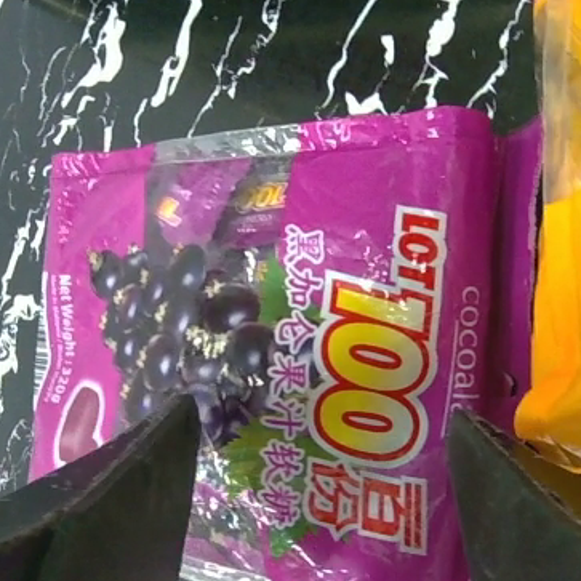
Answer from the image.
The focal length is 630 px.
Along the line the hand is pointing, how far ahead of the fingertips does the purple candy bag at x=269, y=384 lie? About 0.6 cm.
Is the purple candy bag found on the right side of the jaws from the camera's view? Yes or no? No
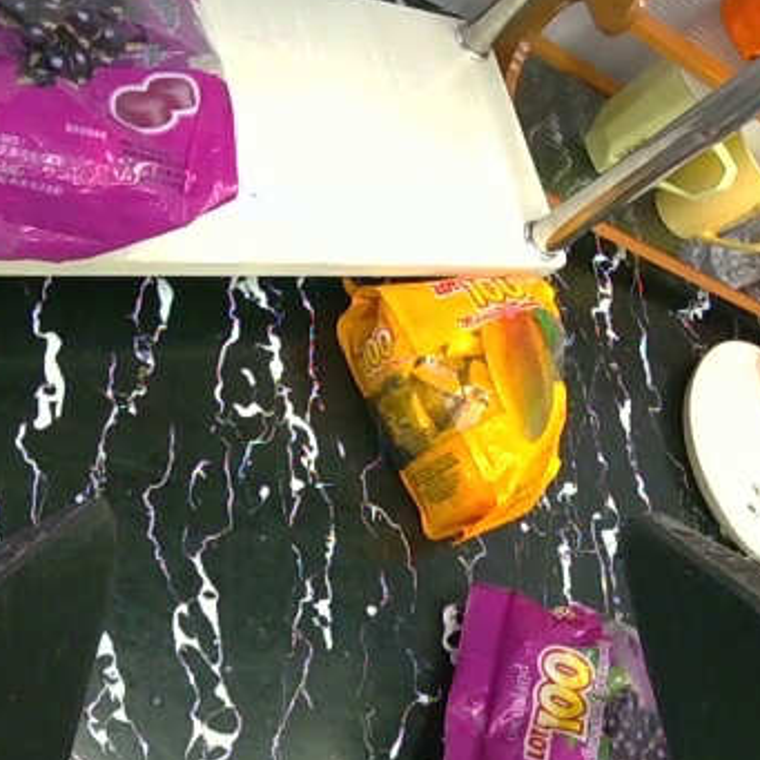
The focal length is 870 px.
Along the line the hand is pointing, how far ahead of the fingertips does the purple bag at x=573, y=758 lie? About 7.0 cm.
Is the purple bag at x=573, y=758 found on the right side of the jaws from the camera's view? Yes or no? Yes
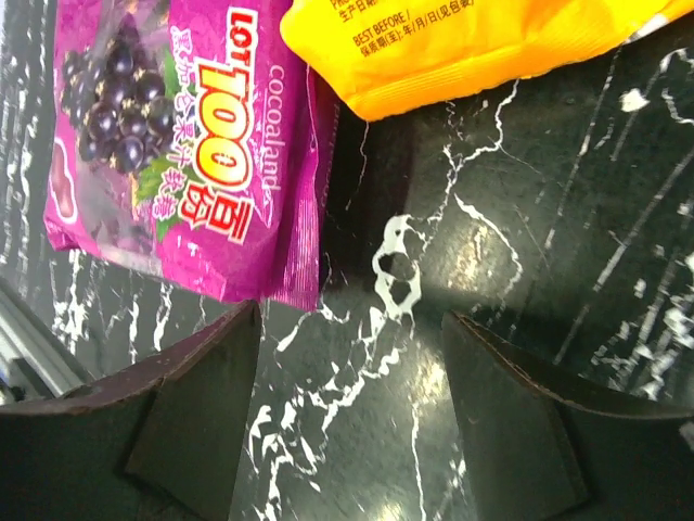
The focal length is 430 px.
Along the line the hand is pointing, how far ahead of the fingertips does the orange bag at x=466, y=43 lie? About 4.1 cm.
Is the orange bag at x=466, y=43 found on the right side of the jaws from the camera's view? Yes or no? Yes
